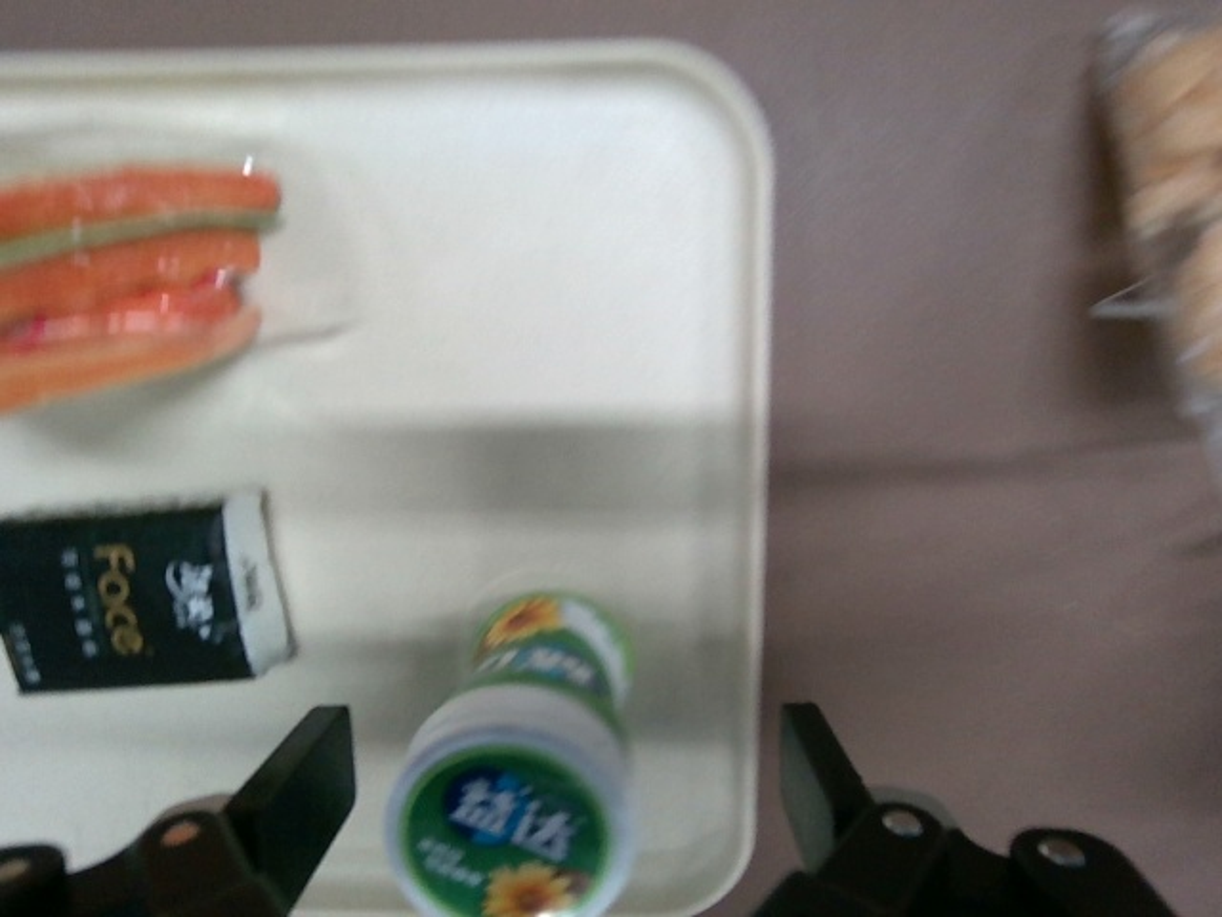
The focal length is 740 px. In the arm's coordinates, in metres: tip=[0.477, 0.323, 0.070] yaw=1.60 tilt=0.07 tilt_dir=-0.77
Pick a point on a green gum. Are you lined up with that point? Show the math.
Green gum: at (518, 765)
Going straight down, the gripper lands at: (573, 712)
Error right in the picture ≈ -0.009 m
Error up in the picture ≈ -0.005 m
Picture right, in the arm's axes = (cos(yaw), sin(yaw)) = (cos(1.60), sin(1.60)) = (-0.029, 1.000)
Picture up, in the arm's axes = (-sin(yaw), cos(yaw)) = (-1.000, -0.029)
Move = error right * picture right + error up * picture up = -0.009 * (-0.029, 1.000) + (-0.005) * (-1.000, -0.029) = (0.005, -0.009) m
Target = tip + move = (0.477, 0.323) + (0.005, -0.009) = (0.482, 0.314) m
Distance to move = sqrt(0.005^2 + (-0.009)^2) = 0.010 m
Lined up (within 0.02 m)? 0.010 < 0.02, so yes
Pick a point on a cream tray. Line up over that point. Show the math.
Cream tray: at (573, 289)
Going straight down, the gripper lands at: (573, 712)
Error right in the picture ≈ -0.005 m
Error up in the picture ≈ 0.091 m
Picture right, in the arm's axes = (cos(yaw), sin(yaw)) = (cos(1.60), sin(1.60)) = (-0.029, 1.000)
Picture up, in the arm's axes = (-sin(yaw), cos(yaw)) = (-1.000, -0.029)
Move = error right * picture right + error up * picture up = -0.005 * (-0.029, 1.000) + 0.091 * (-1.000, -0.029) = (-0.091, -0.008) m
Target = tip + move = (0.477, 0.323) + (-0.091, -0.008) = (0.386, 0.315) m
Distance to move = sqrt((-0.091)^2 + (-0.008)^2) = 0.091 m
Lined up before the move (within 0.02 m)? 0.091 >= 0.02, so no
